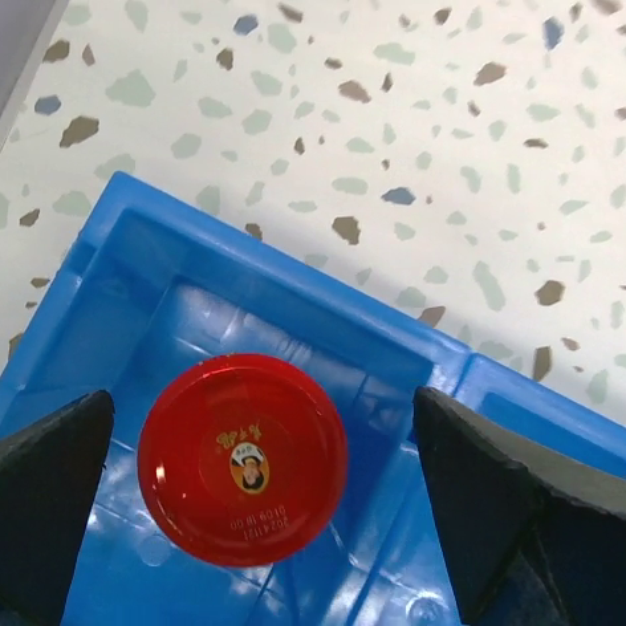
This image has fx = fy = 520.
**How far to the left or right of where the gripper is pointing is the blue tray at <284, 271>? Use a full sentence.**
The side-to-side move that centers the gripper on the blue tray at <284, 271> is 6 mm to the right.

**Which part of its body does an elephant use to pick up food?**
Its trunk

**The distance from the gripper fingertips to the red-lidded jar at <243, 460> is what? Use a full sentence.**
The gap from the gripper tips to the red-lidded jar at <243, 460> is around 26 mm.

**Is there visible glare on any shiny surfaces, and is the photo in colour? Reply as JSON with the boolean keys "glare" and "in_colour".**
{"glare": true, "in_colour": true}

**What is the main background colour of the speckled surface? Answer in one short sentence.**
The speckled surface is mainly off-white.

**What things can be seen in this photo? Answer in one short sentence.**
There is a round red lid with a small portrait on it, a blue plastic container with compartments, a speckled surface and two dark gripper fingers.

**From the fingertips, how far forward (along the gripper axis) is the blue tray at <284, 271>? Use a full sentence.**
Counting only the direction the gripper points, the blue tray at <284, 271> is ahead of the jaw tips by 61 mm.

